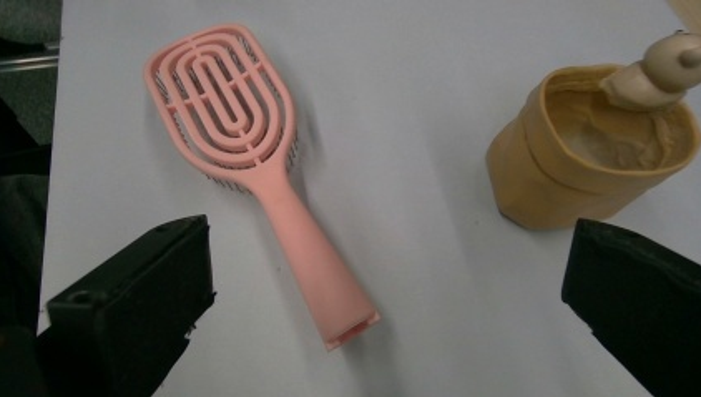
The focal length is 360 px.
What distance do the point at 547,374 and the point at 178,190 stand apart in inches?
9.45

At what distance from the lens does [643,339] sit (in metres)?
0.068

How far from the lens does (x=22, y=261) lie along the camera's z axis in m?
0.294

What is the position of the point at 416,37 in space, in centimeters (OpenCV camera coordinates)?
(5.2, -12.8, 28.6)

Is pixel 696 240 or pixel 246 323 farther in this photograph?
pixel 696 240

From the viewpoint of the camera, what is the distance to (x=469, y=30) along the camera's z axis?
0.292 meters

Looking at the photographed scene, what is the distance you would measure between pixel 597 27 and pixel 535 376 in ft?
0.937

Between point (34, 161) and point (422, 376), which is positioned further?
point (34, 161)

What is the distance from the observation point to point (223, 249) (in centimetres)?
21.3

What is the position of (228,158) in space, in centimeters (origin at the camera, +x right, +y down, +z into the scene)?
(-6.9, -2.3, 20.4)

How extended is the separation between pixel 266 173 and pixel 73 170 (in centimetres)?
12.9

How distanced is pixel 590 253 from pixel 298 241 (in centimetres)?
13.5

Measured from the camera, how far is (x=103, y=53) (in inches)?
10.35

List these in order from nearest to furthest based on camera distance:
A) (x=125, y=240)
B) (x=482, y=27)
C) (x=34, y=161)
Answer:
(x=125, y=240), (x=482, y=27), (x=34, y=161)

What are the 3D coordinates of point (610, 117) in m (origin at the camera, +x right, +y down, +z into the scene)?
(0.149, -0.047, 0.205)

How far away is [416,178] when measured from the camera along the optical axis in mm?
238

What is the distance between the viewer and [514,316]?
20.7 centimetres

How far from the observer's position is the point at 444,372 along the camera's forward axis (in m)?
0.193

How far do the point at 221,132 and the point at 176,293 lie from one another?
159 mm

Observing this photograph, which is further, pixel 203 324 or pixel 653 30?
pixel 653 30

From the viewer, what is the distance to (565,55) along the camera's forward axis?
288 millimetres

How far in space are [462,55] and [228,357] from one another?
26.5cm

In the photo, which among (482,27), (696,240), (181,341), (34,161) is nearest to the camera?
(181,341)
